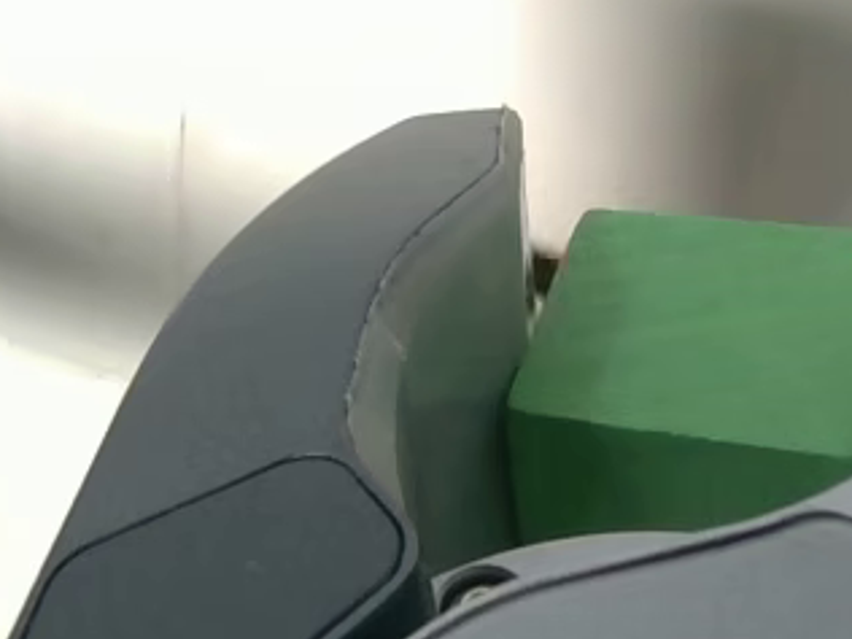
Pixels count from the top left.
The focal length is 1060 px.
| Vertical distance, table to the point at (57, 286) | 0.0 in |
